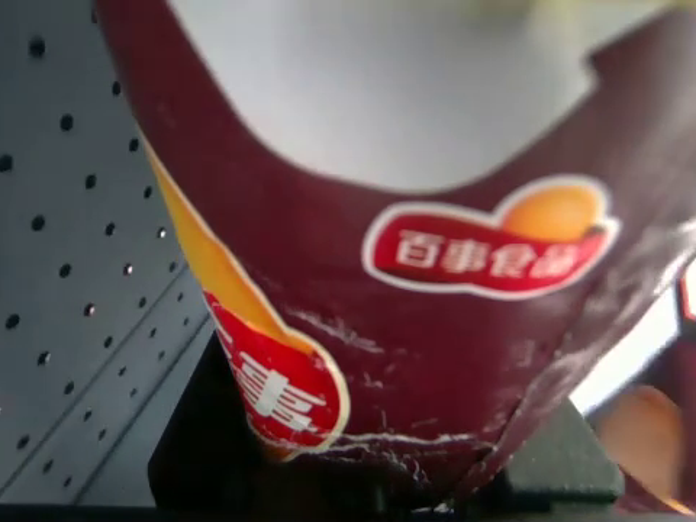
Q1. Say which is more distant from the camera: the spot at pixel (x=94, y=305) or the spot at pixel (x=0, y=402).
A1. The spot at pixel (x=94, y=305).

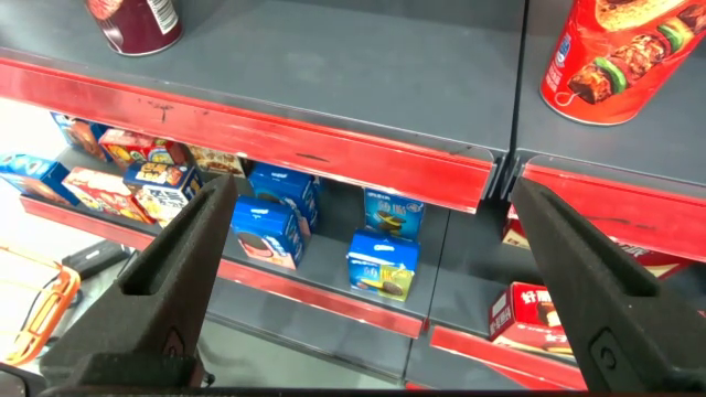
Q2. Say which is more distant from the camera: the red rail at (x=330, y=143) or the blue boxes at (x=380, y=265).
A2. The blue boxes.

